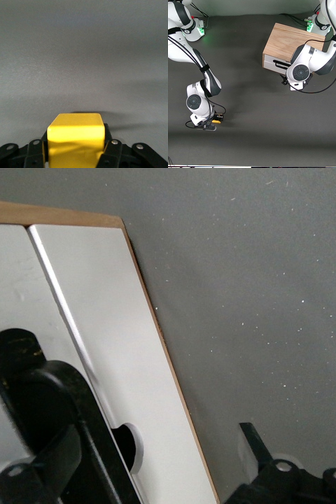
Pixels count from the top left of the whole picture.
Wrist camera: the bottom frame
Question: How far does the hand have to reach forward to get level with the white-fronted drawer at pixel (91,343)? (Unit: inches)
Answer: 0.8

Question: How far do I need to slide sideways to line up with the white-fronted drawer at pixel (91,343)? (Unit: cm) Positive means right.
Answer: -4.7

